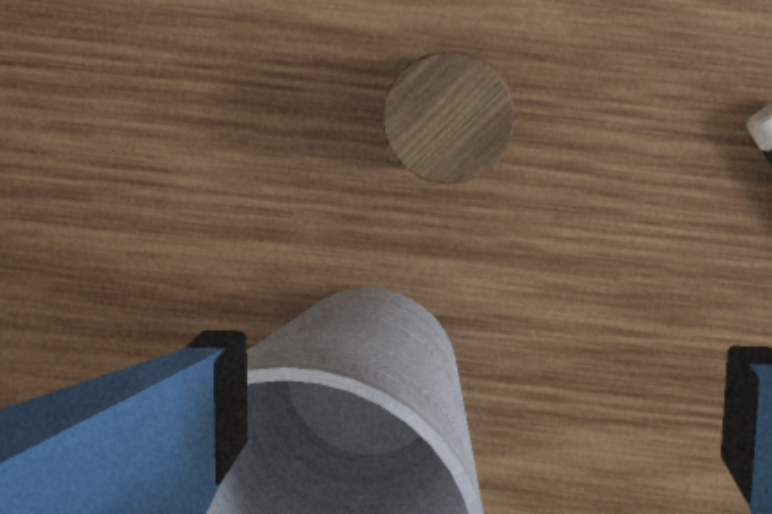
How far should you strafe to line up with the cup (cm)?
Answer:
The side offset from the fingertips to the cup works out to 4.9 centimeters left.
The cylinder: nearer than 4.9 centimeters to the end effector's fingertips? Return a boolean.
Answer:
False
Do we move right or left to line up with the surface at (755, 230)?
Answer:
In the photo, the surface at (755, 230) is found to the right of the gripper.
how much further does the gripper need to advance to be level with the cup
In cm, please.
Answer:
Along the tool axis, the cup sits beyond the tool tip by 12.7 centimeters.
Approach-axis distance from fingertips to the surface at (755, 230), please. In cm, please.
Answer:
The approach depth from the fingertips to the surface at (755, 230) is about 15.6 centimeters.
